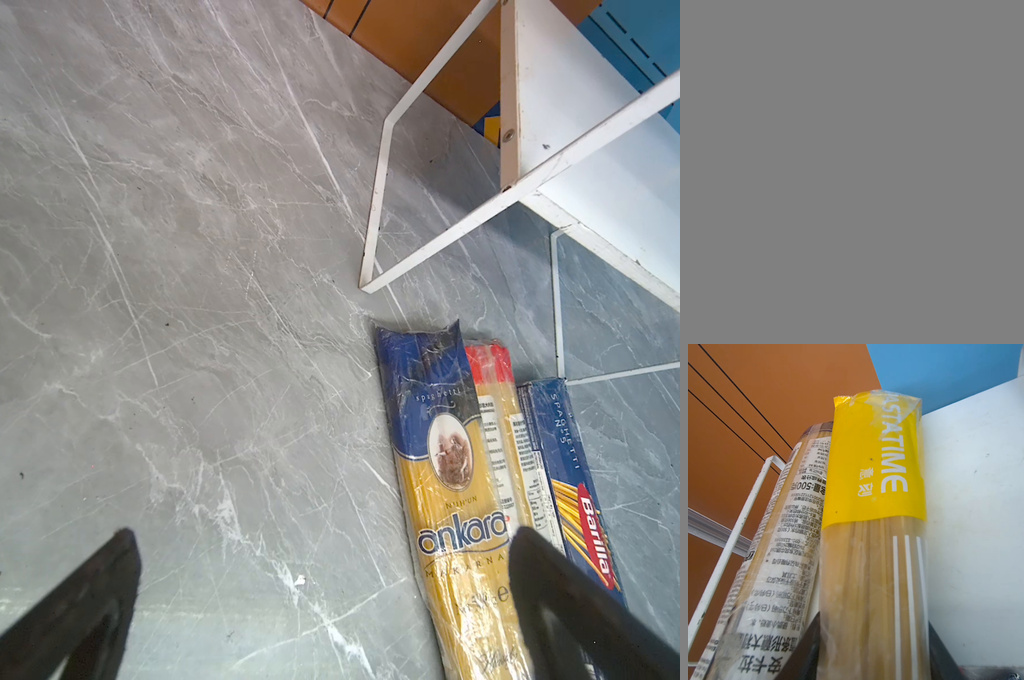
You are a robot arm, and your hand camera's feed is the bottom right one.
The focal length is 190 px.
In the wrist camera frame, the gripper points at the yellow pack at (x=874, y=552) by going up.
Relative to the camera, the yellow pack at (x=874, y=552) sits at a depth of 8.3 cm.
